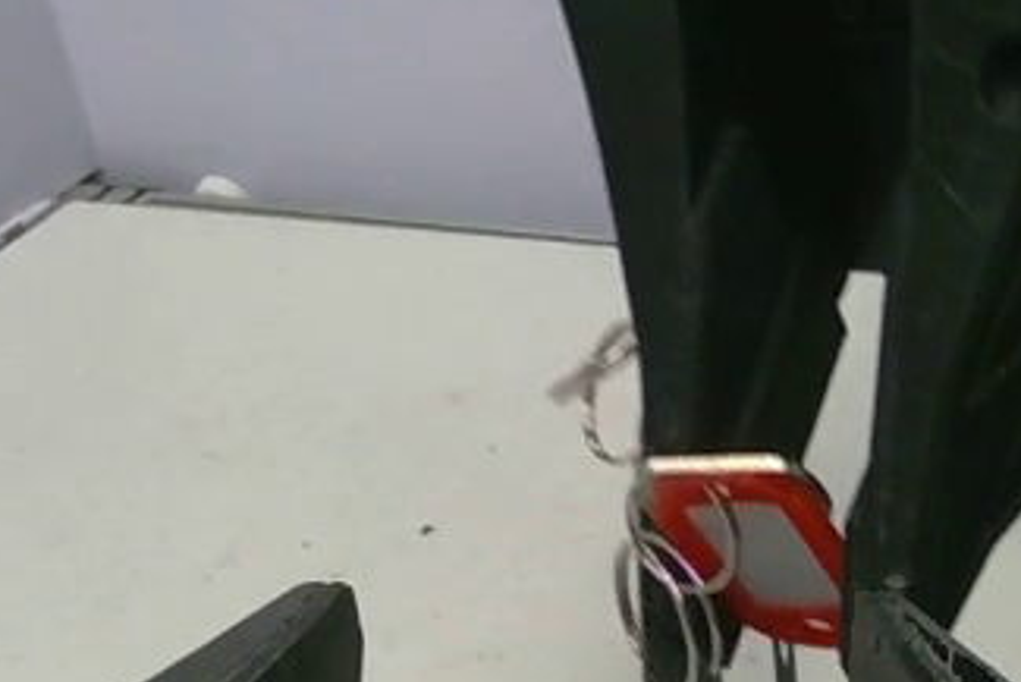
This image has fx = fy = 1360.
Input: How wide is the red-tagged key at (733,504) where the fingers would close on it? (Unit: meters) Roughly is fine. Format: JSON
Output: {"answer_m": 0.02}
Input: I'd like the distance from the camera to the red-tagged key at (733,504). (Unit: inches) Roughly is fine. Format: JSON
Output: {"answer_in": 7}
